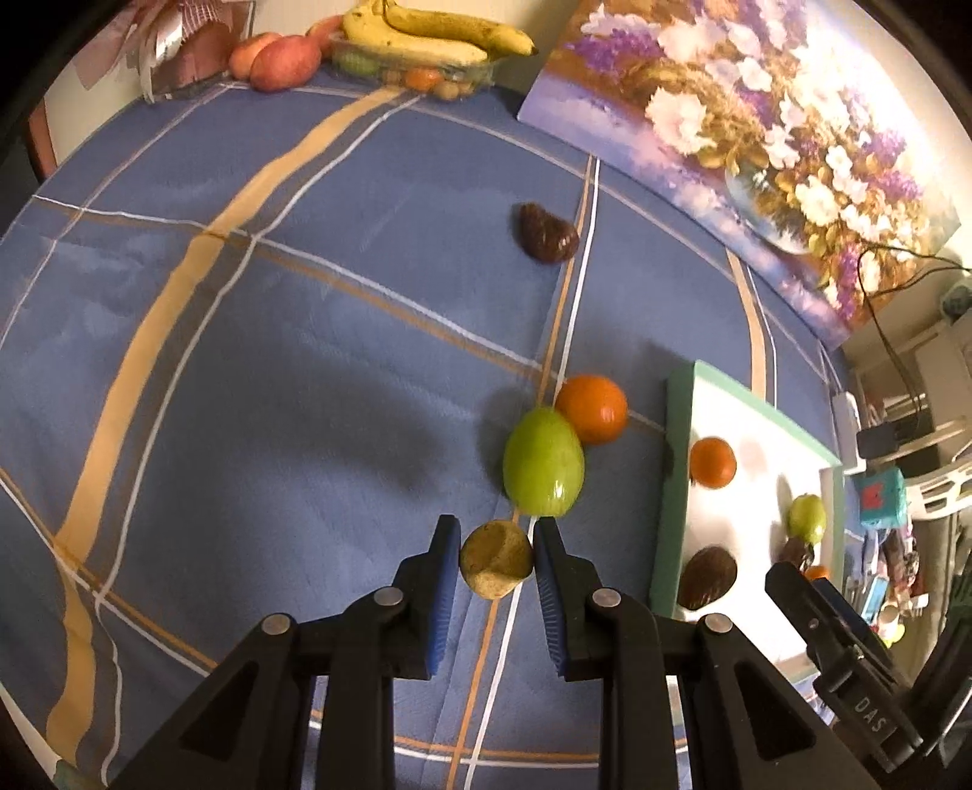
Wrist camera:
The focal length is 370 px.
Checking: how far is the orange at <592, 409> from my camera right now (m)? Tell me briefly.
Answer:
The orange at <592, 409> sits about 0.171 metres away.
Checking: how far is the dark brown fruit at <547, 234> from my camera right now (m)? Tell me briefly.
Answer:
The dark brown fruit at <547, 234> sits about 0.208 metres away.
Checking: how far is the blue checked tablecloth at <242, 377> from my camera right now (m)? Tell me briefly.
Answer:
The blue checked tablecloth at <242, 377> sits about 0.147 metres away.
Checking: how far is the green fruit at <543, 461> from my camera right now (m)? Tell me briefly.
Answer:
The green fruit at <543, 461> sits about 0.154 metres away.
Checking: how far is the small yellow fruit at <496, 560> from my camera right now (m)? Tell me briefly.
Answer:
The small yellow fruit at <496, 560> sits about 0.106 metres away.
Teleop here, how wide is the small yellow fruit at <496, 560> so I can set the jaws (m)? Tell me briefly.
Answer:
About 0.024 metres across.
